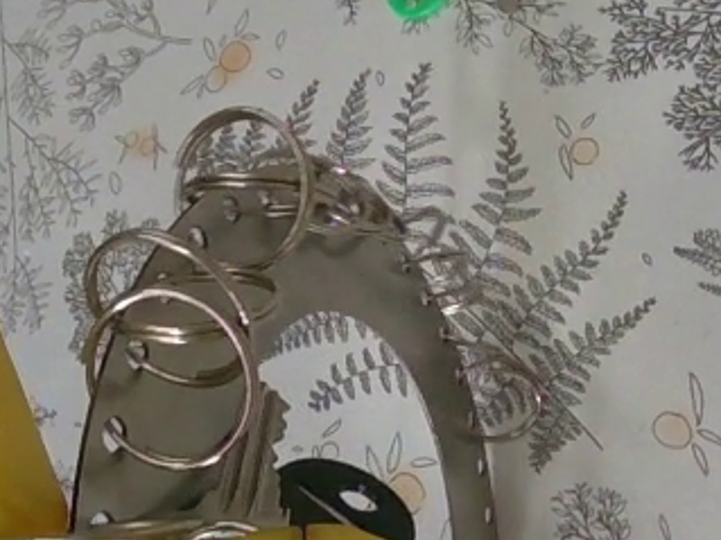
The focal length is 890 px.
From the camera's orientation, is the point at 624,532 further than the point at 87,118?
No

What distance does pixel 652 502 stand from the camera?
8.04 inches

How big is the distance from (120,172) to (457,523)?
6.62 inches

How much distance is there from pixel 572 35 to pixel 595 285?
71mm

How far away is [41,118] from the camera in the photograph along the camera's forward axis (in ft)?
1.090

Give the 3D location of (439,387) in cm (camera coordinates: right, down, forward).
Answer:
(2.0, 3.0, 22.9)

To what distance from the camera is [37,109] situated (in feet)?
1.100

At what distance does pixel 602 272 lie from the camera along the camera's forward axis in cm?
22.3

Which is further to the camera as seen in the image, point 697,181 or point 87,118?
point 87,118

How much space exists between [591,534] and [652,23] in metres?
0.130

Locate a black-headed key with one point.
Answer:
[333,500]

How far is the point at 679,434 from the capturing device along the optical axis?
8.08 inches

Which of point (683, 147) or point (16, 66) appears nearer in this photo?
point (683, 147)

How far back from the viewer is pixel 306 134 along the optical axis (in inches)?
10.81

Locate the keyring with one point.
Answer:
[509, 401]

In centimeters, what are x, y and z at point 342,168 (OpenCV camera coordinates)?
(-0.6, -3.0, 26.1)

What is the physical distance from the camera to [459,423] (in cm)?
22.7

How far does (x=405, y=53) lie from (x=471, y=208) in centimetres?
5.7

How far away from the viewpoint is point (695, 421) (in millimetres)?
205
